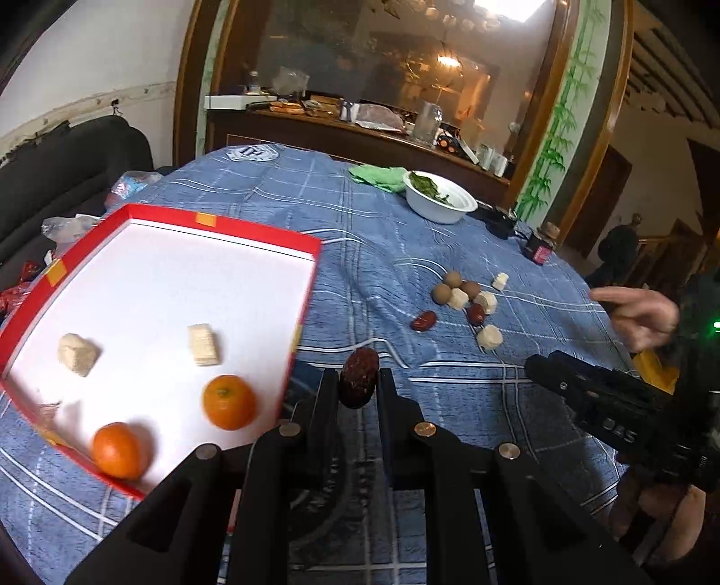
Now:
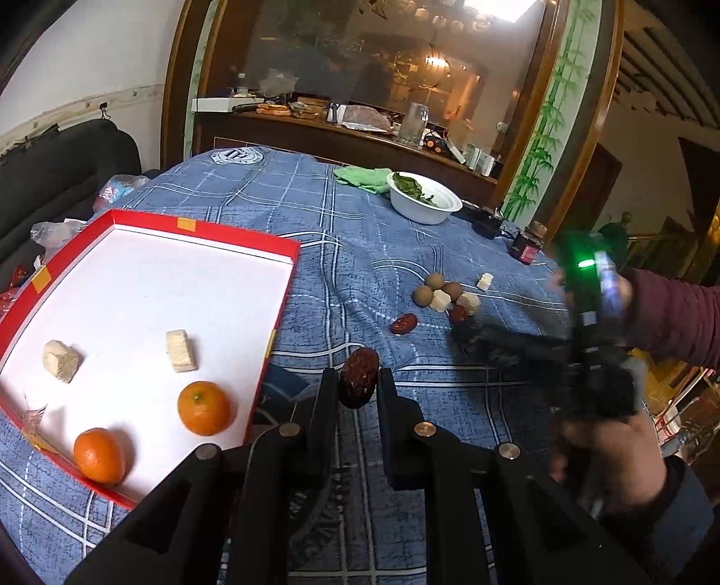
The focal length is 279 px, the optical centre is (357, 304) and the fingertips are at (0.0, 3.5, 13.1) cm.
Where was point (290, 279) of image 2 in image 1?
[312, 275]
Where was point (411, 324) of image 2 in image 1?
[431, 322]
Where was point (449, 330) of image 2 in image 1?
[467, 328]
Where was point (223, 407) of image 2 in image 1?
[248, 401]
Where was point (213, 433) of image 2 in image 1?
[238, 427]
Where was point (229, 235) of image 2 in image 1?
[250, 230]
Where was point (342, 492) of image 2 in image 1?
[366, 486]
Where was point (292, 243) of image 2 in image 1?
[313, 240]
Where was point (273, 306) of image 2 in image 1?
[295, 301]
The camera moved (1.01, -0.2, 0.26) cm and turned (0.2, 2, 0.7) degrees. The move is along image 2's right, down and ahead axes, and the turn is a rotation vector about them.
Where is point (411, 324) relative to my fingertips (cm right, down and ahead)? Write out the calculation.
Same point in image 1: (431, 322)
Lens distortion: too large to triangulate
Depth ≈ 23.6 cm
Right of the camera ≈ 4.7 cm
Down from the camera ≈ 1.8 cm
Offset = (right, down, depth) - fingertips = (4.7, 1.8, 23.6) - (0.0, 3.5, 13.1) = (4.7, -1.7, 10.5) cm
Would the fingertips close on that exact spot? no
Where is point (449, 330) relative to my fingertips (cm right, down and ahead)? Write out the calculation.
Same point in image 1: (467, 328)
Lens distortion: small
Corrected for the turn = (467, 328) rotated by (-0.2, -2, -0.7) degrees = (456, 327)
Shift in x = 456 - 449 = 7 px, too small to triangulate
Depth ≈ 25.7 cm
Right of the camera ≈ 8.9 cm
Down from the camera ≈ 2.5 cm
Offset = (right, down, depth) - fingertips = (8.9, 2.5, 25.7) - (0.0, 3.5, 13.1) = (8.9, -1.0, 12.6) cm
Would the fingertips close on that exact spot? no
